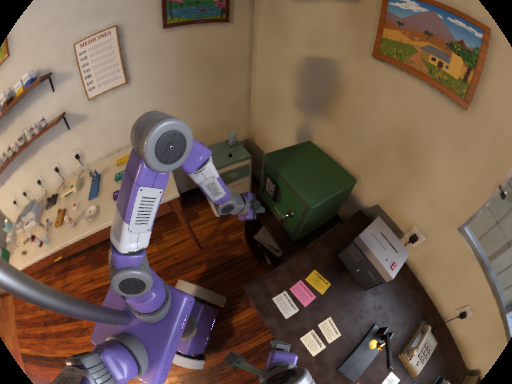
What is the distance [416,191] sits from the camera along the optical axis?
1.651 ft

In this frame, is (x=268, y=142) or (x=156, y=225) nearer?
(x=268, y=142)

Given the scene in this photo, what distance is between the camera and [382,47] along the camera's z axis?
36.8 cm

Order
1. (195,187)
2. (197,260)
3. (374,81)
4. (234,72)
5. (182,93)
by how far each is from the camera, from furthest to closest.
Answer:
(195,187)
(197,260)
(234,72)
(182,93)
(374,81)

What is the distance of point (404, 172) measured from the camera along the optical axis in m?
0.534

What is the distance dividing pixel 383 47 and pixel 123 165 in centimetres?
150.2

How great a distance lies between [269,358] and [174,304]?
0.338 meters

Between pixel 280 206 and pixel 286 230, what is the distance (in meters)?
0.136

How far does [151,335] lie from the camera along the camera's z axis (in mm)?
339

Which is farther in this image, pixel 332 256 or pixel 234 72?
pixel 234 72

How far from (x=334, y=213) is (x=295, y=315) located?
58.5 cm

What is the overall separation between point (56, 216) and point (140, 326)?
3.442 feet

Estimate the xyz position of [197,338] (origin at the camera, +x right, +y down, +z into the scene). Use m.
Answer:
(-0.333, 0.834, 0.727)

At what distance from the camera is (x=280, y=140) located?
1.253 meters

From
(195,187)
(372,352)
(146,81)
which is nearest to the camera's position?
(372,352)

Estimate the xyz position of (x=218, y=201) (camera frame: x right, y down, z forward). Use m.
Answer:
(-0.103, 0.026, 0.480)

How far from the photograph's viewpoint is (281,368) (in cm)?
16.9

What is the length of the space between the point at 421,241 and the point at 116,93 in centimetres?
186.1

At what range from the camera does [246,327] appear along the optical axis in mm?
1027

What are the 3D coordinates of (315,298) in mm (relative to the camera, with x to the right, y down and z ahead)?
(213, 382, 532)

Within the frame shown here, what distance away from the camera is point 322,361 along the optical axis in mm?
371

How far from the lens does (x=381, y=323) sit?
0.433 metres

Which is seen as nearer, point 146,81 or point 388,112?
point 388,112
